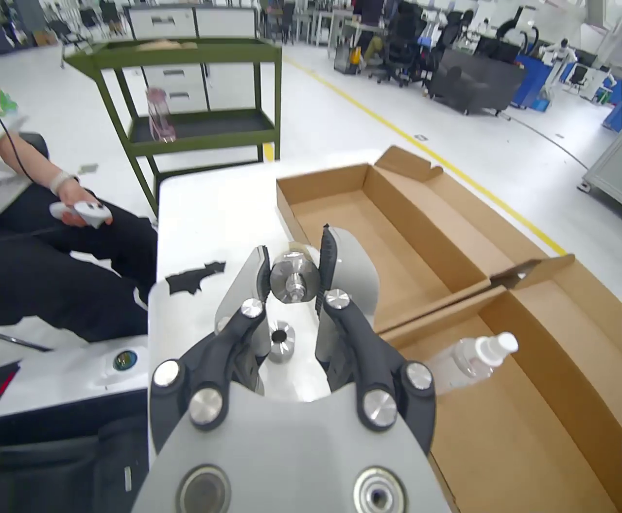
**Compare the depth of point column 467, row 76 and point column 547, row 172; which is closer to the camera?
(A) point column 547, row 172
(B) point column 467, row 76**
A

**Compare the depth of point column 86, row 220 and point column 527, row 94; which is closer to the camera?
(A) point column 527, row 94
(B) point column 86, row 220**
B

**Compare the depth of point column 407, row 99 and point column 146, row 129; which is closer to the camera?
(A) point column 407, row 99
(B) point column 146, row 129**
B

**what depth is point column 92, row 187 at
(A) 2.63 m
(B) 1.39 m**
B

